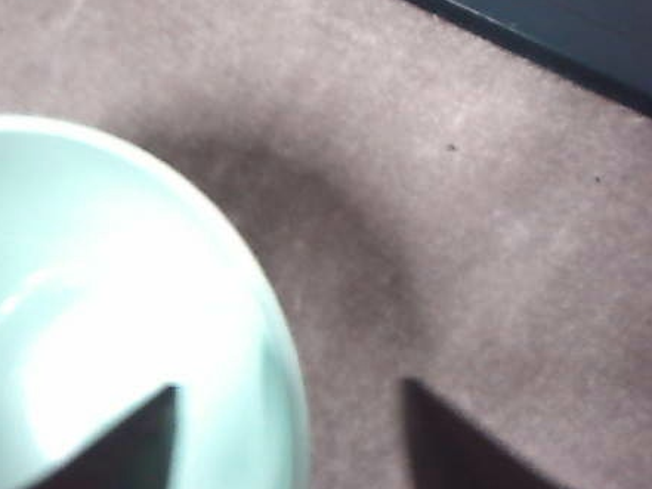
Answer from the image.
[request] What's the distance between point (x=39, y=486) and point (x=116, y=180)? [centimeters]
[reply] 6.5
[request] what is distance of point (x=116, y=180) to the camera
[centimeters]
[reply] 13.1
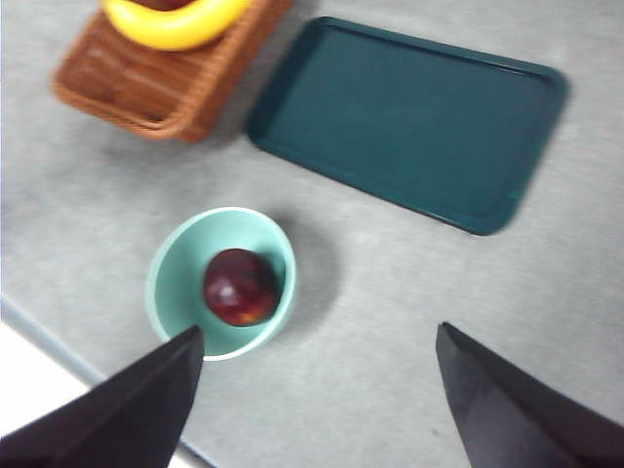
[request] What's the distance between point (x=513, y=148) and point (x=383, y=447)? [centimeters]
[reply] 25.6
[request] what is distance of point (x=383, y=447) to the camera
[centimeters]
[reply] 31.7
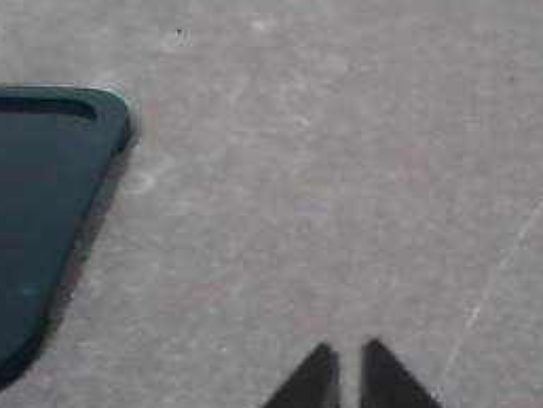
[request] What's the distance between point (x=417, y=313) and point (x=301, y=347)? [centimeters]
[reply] 3.9
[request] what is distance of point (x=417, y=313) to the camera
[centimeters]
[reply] 30.0
